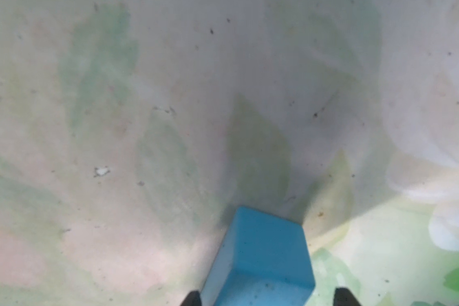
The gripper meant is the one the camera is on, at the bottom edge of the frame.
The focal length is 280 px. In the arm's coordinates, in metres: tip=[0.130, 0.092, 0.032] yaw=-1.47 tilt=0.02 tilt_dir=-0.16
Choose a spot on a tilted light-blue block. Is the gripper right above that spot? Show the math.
Tilted light-blue block: at (257, 293)
Going straight down, the gripper lands at: (262, 296)
Offset right in the image ≈ -0.002 m
Offset up in the image ≈ 0.011 m
Image right, in the arm's axes = (cos(yaw), sin(yaw)) = (cos(-1.47), sin(-1.47)) = (0.101, -0.995)
Image up, in the arm's axes = (-sin(yaw), cos(yaw)) = (0.995, 0.101)
Move = offset right * image right + offset up * image up = -0.002 * (0.101, -0.995) + 0.011 * (0.995, 0.101) = (0.011, 0.003) m
Target = tip + move = (0.130, 0.092) + (0.011, 0.003) = (0.141, 0.095) m
Distance to move = sqrt(0.011^2 + 0.003^2) = 0.011 m
Lined up (within 0.02 m)? 0.011 < 0.02, so yes
